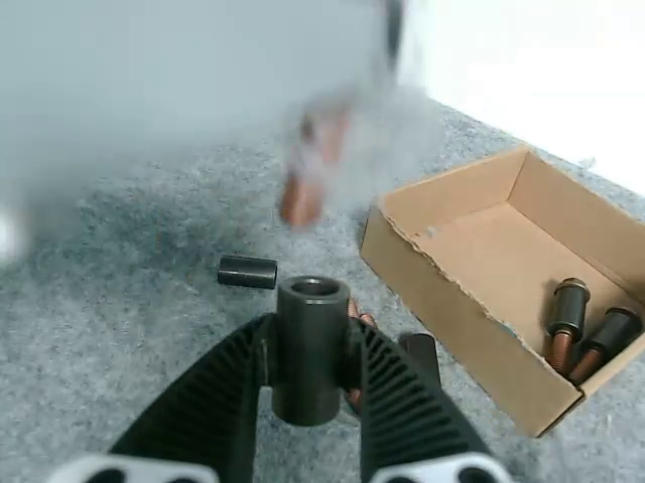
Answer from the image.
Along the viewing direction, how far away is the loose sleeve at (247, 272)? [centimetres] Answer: Around 28.7 centimetres.
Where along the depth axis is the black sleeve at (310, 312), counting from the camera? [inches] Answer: Estimated at 4.4 inches.
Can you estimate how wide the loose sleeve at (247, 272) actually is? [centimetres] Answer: I'd estimate 2.0 centimetres.
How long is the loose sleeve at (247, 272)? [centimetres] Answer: I'd say 3.6 centimetres.
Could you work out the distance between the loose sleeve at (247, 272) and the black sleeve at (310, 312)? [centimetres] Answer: About 18.1 centimetres apart.
